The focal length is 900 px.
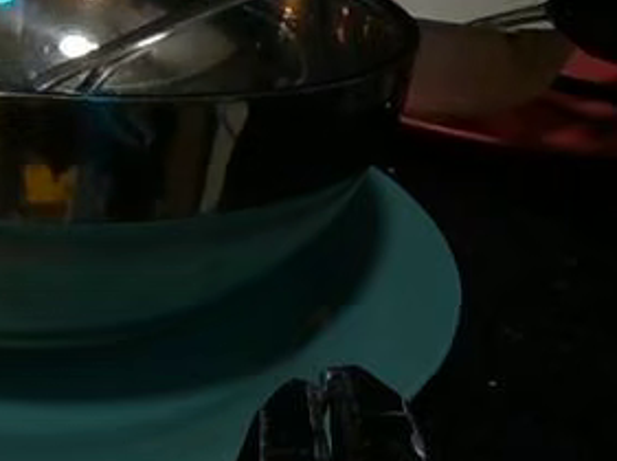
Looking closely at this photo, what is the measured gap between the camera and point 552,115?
38.2cm

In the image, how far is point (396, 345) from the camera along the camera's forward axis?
0.635 ft

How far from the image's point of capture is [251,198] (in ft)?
0.536

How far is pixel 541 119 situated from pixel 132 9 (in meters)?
0.186

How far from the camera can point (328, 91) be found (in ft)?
0.537

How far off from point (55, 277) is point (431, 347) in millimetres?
80

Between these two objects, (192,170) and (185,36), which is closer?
(192,170)

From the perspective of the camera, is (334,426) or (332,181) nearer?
(334,426)

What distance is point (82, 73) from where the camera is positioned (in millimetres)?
228

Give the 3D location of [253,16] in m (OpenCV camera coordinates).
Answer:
(-0.015, -0.058, 0.246)

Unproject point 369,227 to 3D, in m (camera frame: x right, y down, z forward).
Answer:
(0.016, -0.001, 0.245)

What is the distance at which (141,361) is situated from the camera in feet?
0.637

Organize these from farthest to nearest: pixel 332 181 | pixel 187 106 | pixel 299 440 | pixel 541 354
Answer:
pixel 541 354 → pixel 332 181 → pixel 187 106 → pixel 299 440

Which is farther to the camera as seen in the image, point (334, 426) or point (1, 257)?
point (1, 257)

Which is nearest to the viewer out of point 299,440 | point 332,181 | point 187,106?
point 299,440

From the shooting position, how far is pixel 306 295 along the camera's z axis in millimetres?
219

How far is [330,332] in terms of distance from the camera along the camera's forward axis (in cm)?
20.4

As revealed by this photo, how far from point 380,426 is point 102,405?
107 mm

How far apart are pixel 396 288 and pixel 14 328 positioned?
9.2 cm

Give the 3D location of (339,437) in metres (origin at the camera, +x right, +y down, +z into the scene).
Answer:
(0.003, 0.020, 0.088)

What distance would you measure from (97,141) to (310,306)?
87mm

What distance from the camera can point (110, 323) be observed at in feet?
0.575

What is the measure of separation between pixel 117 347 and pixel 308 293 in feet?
0.163
